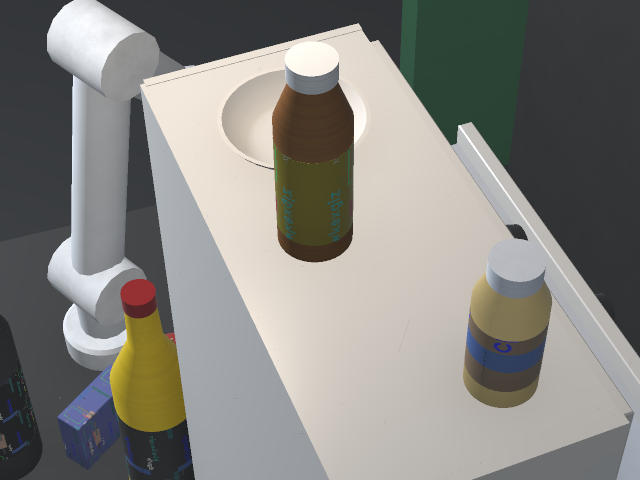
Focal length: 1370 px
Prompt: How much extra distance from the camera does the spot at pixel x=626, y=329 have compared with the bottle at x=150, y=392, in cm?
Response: Around 37 cm deeper.

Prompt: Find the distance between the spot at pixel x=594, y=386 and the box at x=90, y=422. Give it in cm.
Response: Just about 71 cm.

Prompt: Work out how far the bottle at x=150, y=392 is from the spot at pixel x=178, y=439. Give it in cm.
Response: Around 8 cm, point to point.

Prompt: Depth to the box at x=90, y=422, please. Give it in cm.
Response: Close to 136 cm.

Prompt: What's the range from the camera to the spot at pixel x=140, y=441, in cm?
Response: It's 126 cm away.

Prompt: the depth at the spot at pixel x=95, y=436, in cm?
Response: Roughly 138 cm from the viewpoint.

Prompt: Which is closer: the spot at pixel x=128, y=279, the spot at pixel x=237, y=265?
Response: Closer: the spot at pixel x=237, y=265

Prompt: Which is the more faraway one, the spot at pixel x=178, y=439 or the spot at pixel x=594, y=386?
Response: The spot at pixel x=178, y=439 is farther.

